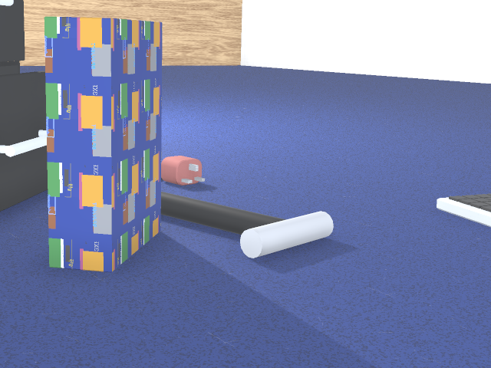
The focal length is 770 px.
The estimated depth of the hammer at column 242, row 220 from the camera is 76.5 centimeters.
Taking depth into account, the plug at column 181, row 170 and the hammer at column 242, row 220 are 27.7 centimeters apart.
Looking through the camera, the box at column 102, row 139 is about 62.8 centimeters away.
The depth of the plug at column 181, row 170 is 102.4 centimeters.
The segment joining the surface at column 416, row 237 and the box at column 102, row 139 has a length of 34.9 centimeters.
